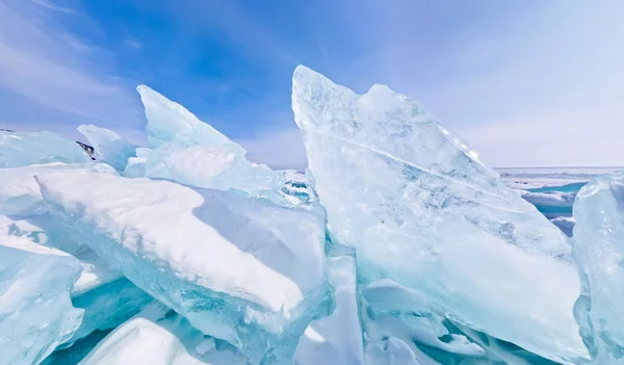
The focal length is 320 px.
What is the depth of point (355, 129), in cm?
173.8
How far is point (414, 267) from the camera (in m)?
1.534
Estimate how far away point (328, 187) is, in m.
1.773
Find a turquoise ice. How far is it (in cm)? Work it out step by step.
Pixel: (108, 146)
Edge pixels: (78, 126), (127, 160)
Size in the image = √((127 - 78)² + (160 - 126)²) = 60 px
Real size ≈ 54.3 cm
Depth = focal length · real size / size in the image = 320 · 54.3 / 60 = 289.6 cm
